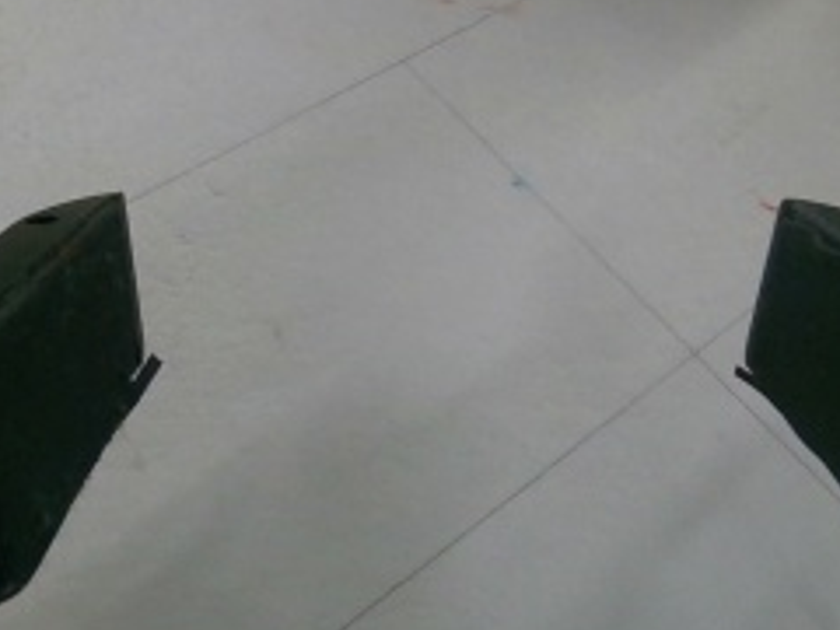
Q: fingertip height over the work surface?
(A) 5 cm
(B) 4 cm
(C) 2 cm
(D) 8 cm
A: B
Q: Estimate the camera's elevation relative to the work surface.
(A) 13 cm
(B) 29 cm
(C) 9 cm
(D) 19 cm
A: A
